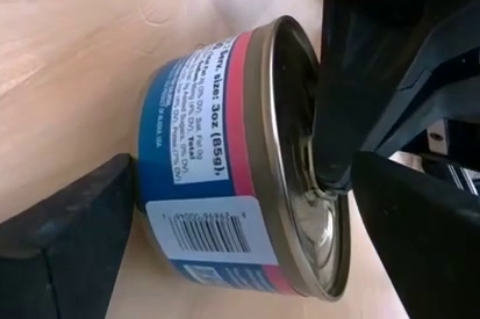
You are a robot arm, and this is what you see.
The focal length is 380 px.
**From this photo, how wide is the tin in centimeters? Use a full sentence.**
To fit around the tin, the fingers should spread 5.3 cm.

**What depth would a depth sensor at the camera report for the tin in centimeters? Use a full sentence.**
The camera's distance to the tin comes out to 9.5 cm.

